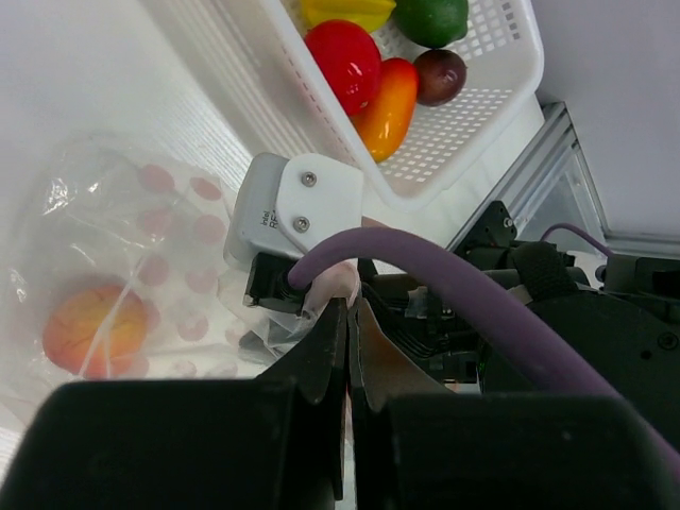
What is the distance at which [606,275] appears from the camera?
0.198 m

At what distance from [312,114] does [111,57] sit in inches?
6.84

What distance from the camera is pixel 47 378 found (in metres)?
0.317

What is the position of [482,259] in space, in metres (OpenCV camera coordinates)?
(0.172, 0.005, 0.518)

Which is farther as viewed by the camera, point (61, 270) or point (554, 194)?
point (554, 194)

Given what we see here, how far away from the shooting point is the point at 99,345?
324 millimetres

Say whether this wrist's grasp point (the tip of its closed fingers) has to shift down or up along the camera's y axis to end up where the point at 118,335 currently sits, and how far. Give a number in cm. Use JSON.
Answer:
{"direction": "down", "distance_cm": 4.5}

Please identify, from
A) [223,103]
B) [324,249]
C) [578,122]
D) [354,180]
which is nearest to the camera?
[324,249]

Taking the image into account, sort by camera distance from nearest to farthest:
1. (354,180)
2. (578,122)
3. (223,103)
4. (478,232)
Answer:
1. (354,180)
2. (223,103)
3. (478,232)
4. (578,122)

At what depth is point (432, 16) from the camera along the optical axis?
39.9 cm

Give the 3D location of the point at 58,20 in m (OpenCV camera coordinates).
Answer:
(-0.203, -0.166, 0.291)

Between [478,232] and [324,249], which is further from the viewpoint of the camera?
[478,232]

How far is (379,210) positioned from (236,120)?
18.6 centimetres

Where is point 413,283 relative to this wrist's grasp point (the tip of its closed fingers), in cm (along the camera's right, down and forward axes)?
(3.4, -0.5, 6.4)

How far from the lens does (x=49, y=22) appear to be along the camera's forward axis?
0.945ft

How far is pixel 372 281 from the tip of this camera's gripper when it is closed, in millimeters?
72

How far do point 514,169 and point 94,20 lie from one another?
52.5 centimetres

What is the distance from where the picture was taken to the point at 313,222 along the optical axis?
147mm

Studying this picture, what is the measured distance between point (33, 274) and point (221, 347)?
162mm

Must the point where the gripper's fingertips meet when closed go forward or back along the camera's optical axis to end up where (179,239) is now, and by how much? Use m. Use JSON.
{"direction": "forward", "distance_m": 0.208}

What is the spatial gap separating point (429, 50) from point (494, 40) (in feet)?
0.253

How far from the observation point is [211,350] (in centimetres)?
39.0

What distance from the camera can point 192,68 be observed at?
34.4 centimetres

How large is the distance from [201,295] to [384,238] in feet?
1.062

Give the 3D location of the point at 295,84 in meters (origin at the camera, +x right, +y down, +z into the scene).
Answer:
(-0.046, -0.160, 0.386)

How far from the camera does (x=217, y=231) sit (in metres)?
0.375

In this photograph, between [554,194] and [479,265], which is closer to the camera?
[479,265]
